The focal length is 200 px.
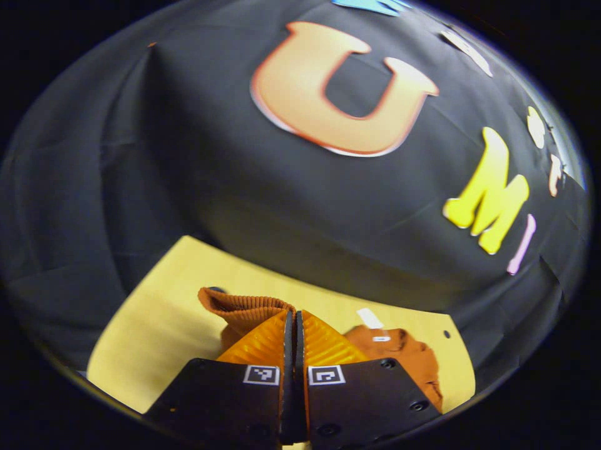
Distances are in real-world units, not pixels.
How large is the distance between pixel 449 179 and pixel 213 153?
461 millimetres

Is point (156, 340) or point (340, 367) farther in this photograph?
point (156, 340)

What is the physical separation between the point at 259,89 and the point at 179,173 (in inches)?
9.08

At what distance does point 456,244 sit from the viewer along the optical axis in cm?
39.0

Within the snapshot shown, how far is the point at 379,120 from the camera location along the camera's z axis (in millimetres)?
278

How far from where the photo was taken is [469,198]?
340 millimetres

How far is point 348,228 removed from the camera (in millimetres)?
373

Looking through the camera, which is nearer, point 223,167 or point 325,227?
point 223,167

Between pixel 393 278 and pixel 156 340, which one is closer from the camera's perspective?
pixel 156 340

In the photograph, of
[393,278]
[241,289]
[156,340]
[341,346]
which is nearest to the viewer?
[341,346]

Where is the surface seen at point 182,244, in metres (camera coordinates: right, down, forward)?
(-0.275, 0.049, 0.407)

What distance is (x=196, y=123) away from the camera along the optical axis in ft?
0.86

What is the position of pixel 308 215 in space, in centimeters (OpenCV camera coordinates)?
(1.4, -1.9, 36.1)

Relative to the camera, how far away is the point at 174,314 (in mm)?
251

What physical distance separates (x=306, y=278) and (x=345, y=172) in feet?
0.96

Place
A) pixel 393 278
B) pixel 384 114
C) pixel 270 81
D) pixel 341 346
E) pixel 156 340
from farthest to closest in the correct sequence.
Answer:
pixel 393 278 → pixel 384 114 → pixel 270 81 → pixel 156 340 → pixel 341 346

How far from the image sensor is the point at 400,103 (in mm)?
262

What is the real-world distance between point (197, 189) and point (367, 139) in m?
0.33

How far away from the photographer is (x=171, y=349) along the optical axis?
0.19 m

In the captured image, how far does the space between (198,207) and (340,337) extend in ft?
1.25

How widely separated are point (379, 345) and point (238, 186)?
1.597ft

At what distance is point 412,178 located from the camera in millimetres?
327

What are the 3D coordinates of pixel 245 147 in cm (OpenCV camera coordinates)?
(-8.9, -14.3, 29.2)
